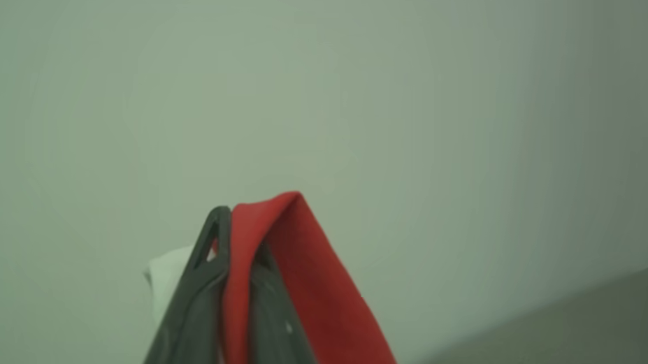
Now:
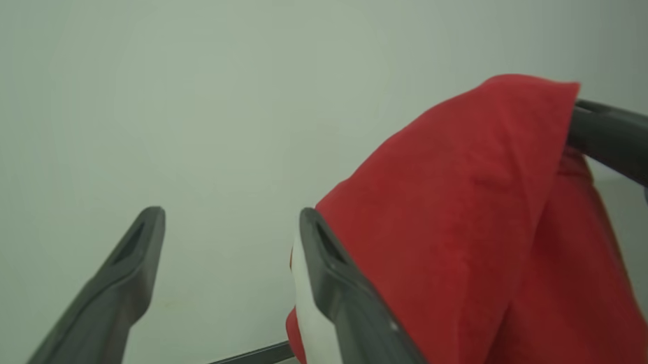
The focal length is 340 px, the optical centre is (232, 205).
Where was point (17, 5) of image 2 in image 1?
[48, 216]
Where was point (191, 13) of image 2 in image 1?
[197, 207]
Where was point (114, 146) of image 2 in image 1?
[127, 326]
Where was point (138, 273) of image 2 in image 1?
on the gripper
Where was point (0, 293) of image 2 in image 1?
out of view
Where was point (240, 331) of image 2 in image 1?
out of view
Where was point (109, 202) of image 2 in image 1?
out of view
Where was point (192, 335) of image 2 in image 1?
out of view
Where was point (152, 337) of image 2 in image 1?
out of view
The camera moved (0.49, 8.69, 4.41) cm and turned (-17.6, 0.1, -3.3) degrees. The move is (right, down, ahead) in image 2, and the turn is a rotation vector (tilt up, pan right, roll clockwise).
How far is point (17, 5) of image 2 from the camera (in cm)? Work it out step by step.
Match in image 1: (48, 216)
Lens distortion: too large to triangulate
Estimated depth ~ 33.6 cm
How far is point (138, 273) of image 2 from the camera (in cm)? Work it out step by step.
Match in image 1: it moves with the camera, so can't triangulate
Estimated depth ~ 8.2 cm
